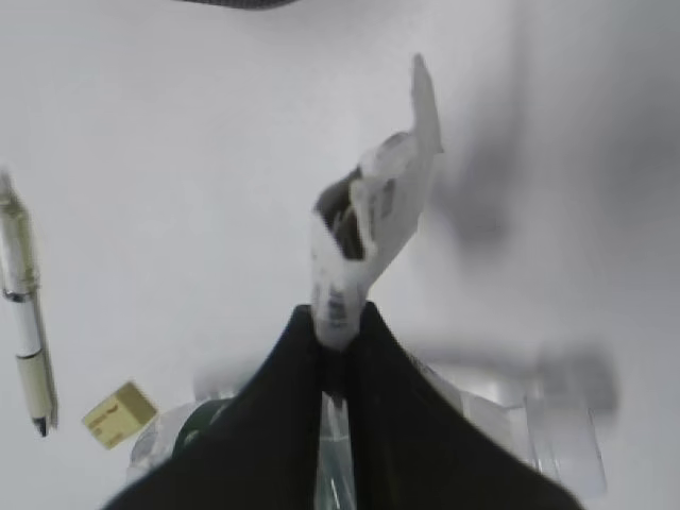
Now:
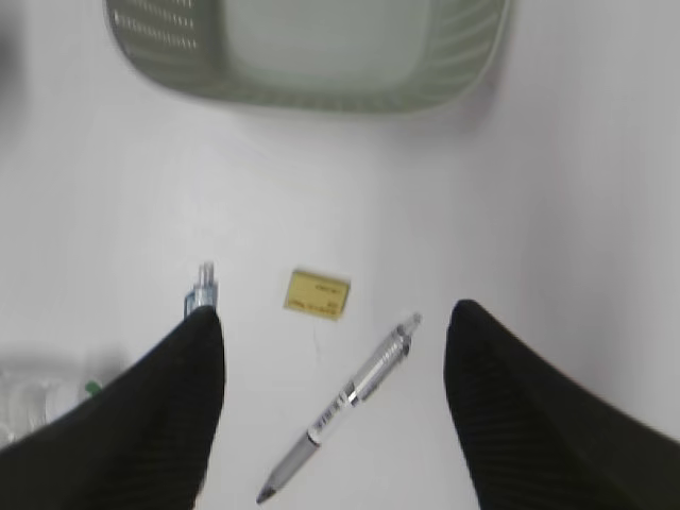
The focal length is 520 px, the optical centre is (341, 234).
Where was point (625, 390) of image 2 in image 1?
out of view
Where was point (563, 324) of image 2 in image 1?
out of view
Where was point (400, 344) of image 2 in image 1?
out of view
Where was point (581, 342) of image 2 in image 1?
out of view
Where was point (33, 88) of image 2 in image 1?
out of view
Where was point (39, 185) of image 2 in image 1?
[473, 81]
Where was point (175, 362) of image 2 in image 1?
on the gripper
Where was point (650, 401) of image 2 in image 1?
out of view
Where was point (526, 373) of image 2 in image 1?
on the gripper
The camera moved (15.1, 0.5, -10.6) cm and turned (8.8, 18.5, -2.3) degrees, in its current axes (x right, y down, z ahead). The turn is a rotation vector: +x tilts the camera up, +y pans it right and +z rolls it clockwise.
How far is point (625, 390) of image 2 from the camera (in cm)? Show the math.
Same point in image 1: out of view, so can't triangulate
Depth ~ 31.4 cm
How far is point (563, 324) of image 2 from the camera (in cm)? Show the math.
Same point in image 1: out of view, so can't triangulate
Depth ~ 30.5 cm
